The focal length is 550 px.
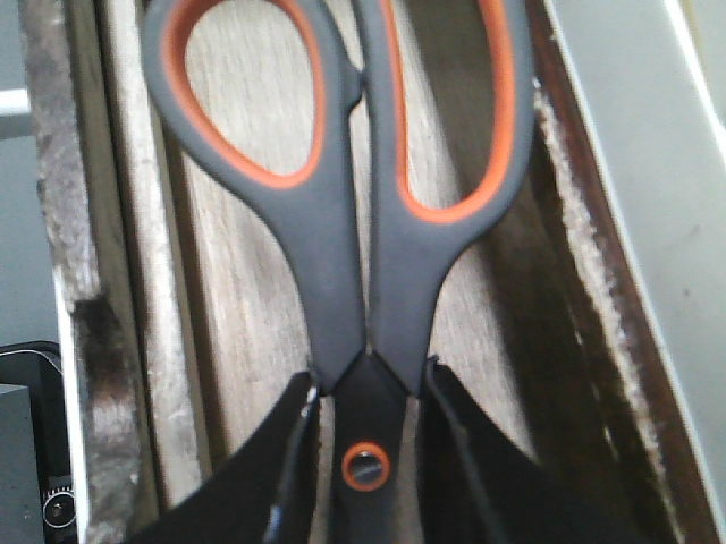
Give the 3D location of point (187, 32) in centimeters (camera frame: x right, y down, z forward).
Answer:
(-2.9, -3.7, 9.1)

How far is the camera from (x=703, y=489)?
0.099 m

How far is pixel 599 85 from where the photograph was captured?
10.8cm

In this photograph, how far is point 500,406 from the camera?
0.589 feet

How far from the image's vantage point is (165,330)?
131 millimetres

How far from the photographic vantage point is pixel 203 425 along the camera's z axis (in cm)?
13.7

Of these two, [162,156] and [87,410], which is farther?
[162,156]

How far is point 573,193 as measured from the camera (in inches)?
4.41

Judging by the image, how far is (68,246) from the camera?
106 mm

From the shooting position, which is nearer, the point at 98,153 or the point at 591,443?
the point at 98,153

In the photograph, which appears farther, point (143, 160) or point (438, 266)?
point (143, 160)

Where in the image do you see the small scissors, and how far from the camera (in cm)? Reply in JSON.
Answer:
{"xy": [346, 227], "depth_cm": 9.7}

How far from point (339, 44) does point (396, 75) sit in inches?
0.42

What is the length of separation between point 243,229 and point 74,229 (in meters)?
0.075

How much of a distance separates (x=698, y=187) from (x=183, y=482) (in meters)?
0.118

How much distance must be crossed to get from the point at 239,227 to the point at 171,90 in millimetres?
92

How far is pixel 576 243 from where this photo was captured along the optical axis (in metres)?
0.111

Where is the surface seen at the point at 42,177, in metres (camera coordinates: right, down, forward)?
(-0.062, -0.016, 0.108)
